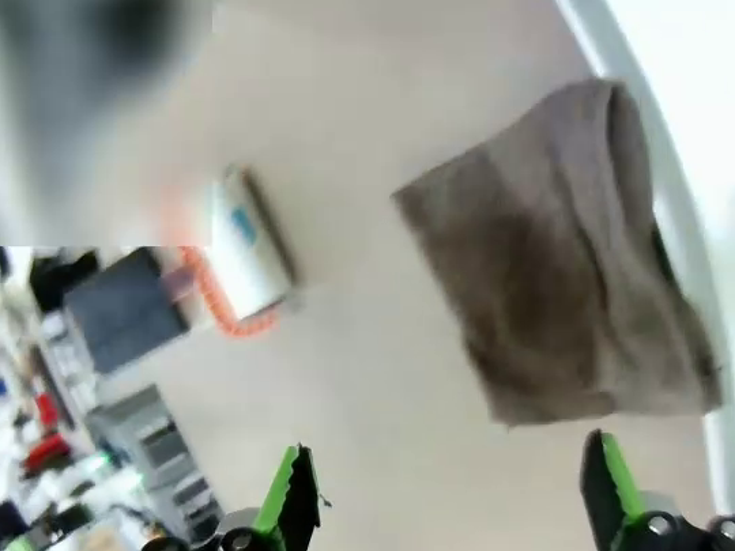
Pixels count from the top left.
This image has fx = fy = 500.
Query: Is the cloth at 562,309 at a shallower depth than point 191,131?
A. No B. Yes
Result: B
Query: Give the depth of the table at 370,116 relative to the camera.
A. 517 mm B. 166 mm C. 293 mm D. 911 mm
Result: C
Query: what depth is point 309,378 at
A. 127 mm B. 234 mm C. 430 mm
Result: C
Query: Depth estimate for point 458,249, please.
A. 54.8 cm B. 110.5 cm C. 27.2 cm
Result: C
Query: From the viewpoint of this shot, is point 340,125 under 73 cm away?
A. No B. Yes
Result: B
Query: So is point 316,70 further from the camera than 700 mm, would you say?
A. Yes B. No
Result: B
